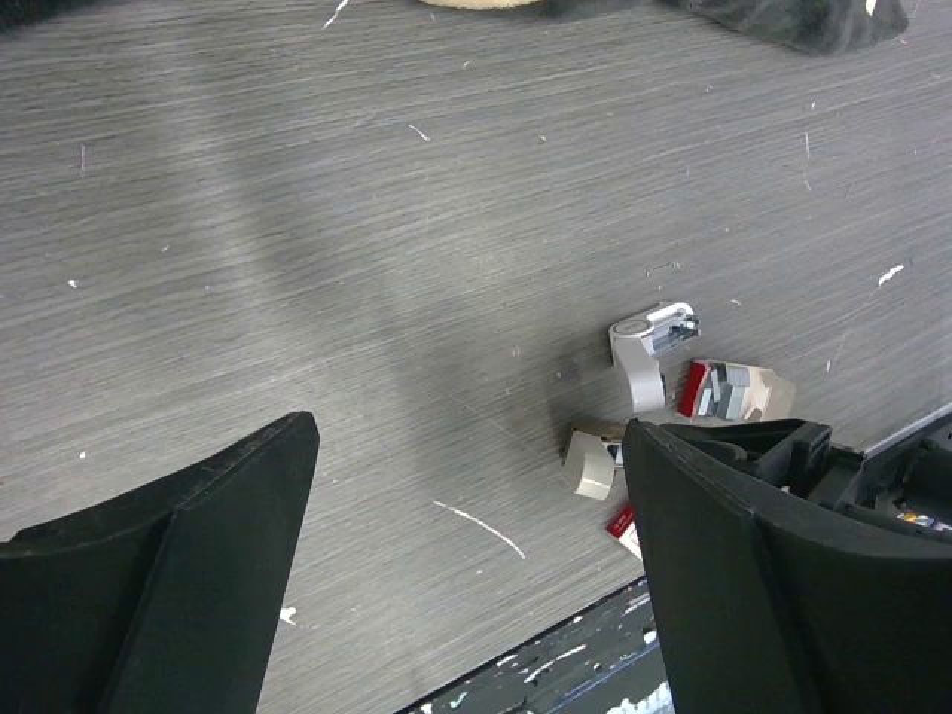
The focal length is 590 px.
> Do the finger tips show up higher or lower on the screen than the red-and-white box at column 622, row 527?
higher
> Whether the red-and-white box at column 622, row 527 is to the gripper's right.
yes
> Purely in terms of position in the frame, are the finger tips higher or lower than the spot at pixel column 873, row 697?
higher
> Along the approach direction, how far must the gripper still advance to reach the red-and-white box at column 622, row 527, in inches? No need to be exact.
3 in
